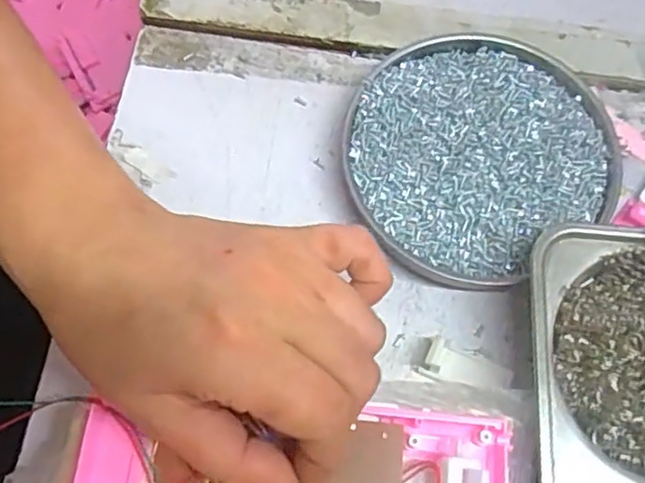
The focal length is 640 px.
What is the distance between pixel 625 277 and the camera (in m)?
0.28

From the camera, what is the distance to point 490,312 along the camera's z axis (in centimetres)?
31.1

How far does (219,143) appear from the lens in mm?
342

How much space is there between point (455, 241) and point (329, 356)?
119 mm

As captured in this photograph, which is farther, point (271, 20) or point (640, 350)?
point (271, 20)

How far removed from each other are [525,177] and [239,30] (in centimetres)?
17.7

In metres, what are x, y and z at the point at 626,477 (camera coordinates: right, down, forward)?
(0.122, 0.095, 0.252)

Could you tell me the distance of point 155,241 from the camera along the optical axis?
0.727 feet

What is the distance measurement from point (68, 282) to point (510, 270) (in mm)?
189

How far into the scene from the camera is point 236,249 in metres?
0.21

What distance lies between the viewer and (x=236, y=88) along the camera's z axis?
354 mm

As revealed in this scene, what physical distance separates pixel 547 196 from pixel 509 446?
0.404ft

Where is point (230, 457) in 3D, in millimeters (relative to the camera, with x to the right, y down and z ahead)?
(-31, 73, 218)

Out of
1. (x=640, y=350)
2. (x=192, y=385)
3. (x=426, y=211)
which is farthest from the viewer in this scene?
(x=426, y=211)

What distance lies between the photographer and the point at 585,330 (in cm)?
26.8

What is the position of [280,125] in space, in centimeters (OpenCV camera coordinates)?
(-2.3, -6.3, 34.8)

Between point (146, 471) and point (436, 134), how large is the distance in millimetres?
204

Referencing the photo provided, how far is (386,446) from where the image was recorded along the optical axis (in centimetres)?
25.0

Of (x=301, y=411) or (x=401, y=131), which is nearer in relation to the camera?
(x=301, y=411)

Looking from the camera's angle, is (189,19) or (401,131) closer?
(401,131)

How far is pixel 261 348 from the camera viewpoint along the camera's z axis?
0.640ft

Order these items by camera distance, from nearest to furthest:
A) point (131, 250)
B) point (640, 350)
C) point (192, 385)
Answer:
point (192, 385), point (131, 250), point (640, 350)

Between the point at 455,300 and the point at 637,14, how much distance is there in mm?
205
